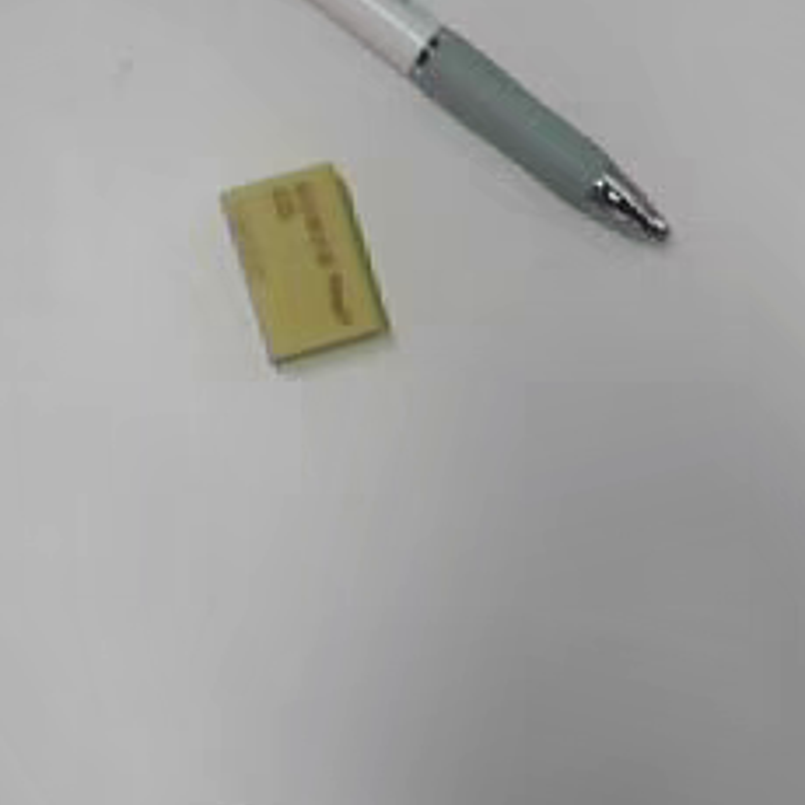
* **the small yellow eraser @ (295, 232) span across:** 2cm
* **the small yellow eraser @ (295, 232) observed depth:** 31cm
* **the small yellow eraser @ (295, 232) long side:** 3cm
